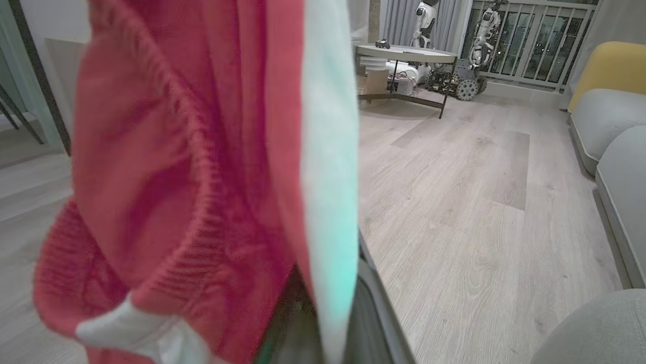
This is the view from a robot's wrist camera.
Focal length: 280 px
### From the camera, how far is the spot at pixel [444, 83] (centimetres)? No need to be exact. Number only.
318

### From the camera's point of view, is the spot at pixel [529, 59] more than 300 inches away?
no

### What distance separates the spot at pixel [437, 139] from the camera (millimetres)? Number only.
1868

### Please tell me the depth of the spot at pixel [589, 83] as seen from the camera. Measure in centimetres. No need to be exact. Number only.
222

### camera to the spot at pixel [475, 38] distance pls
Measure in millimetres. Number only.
2895

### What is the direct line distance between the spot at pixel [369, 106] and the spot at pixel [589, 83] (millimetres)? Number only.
1829

